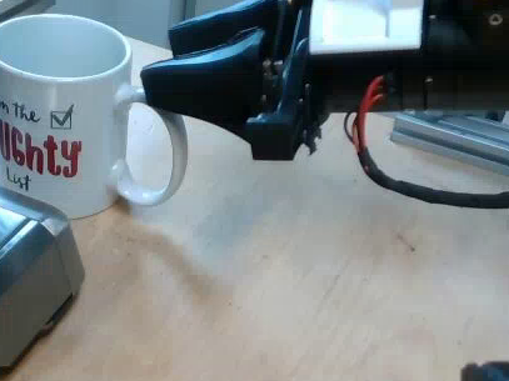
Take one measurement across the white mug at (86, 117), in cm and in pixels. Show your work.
Real size: about 11.8 cm
Edge pixels: (77, 16), (96, 212)
Size in pixels = sqrt((96 - 77)^2 + (212 - 16)^2) = 197 px
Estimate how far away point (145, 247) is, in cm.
44.5
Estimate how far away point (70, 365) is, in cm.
37.0
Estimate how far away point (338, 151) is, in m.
0.552
